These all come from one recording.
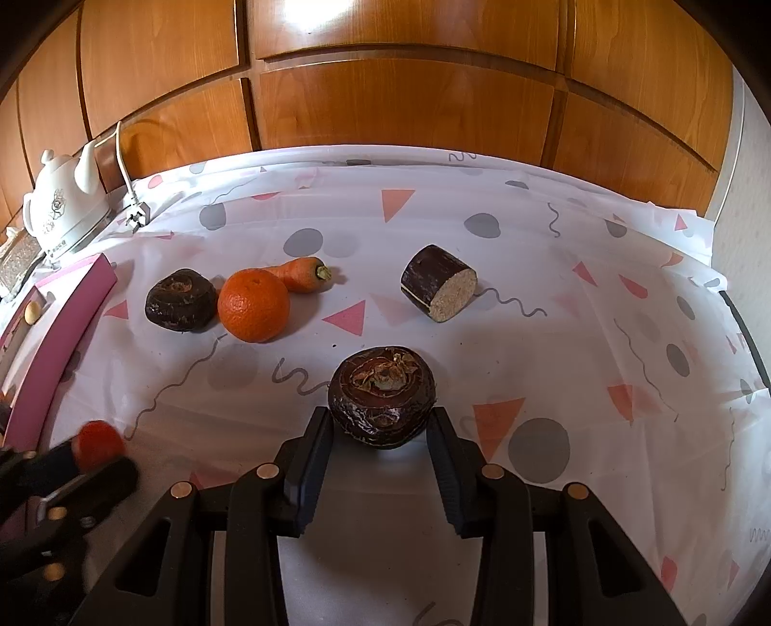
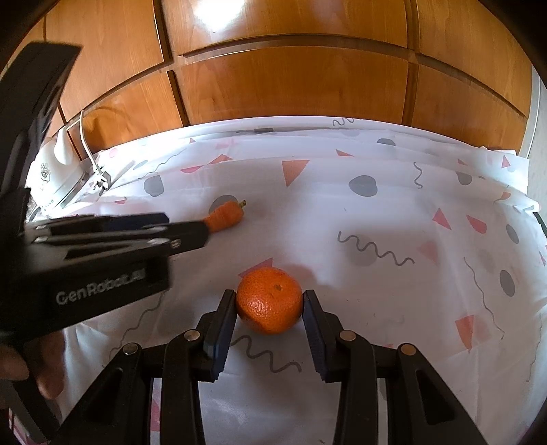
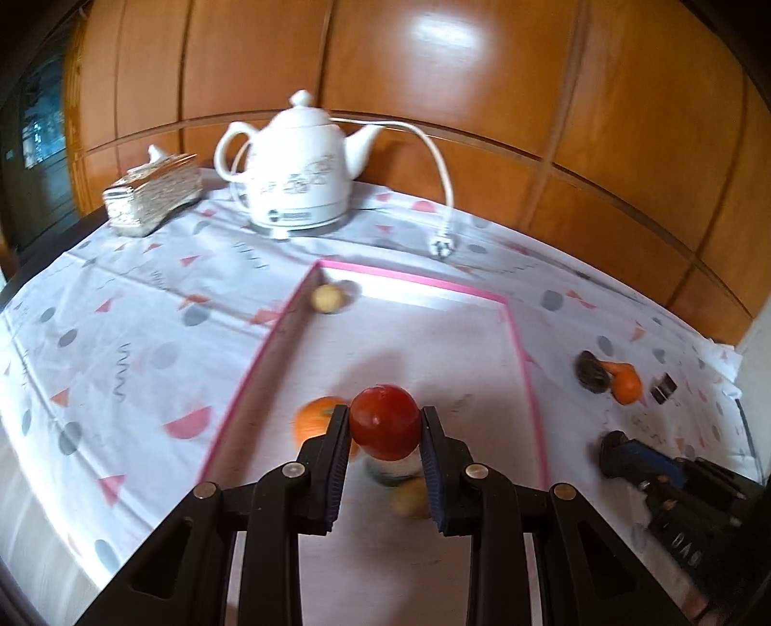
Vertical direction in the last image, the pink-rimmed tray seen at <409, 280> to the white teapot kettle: up.
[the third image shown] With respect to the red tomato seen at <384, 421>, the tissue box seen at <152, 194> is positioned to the left in the frame.
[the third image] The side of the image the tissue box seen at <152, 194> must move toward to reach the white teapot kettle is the right.
